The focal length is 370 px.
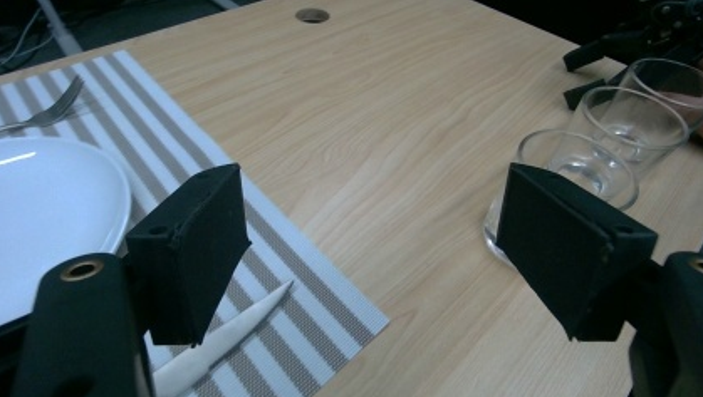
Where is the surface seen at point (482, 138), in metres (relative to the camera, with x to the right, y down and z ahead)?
(0.135, -0.062, 0.374)

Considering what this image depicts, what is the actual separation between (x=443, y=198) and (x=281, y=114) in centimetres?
18.7

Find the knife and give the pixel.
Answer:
(223, 334)

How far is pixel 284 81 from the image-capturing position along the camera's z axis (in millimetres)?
420

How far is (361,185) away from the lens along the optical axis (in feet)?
1.062

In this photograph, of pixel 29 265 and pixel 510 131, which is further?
pixel 510 131

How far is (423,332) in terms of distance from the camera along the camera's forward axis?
0.243 m

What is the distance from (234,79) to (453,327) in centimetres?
34.7

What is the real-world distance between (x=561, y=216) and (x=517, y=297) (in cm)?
20.8

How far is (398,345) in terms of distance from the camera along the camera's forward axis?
0.236 meters

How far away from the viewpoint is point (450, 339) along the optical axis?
0.241 metres

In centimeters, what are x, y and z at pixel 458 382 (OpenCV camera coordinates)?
(6.7, 11.5, 22.4)

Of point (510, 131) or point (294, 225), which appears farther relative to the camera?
point (510, 131)

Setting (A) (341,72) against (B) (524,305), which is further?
(A) (341,72)

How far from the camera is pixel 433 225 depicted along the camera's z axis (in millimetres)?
300

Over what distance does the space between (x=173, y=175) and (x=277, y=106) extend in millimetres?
130

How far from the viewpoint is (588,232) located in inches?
2.89

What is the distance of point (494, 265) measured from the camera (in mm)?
279
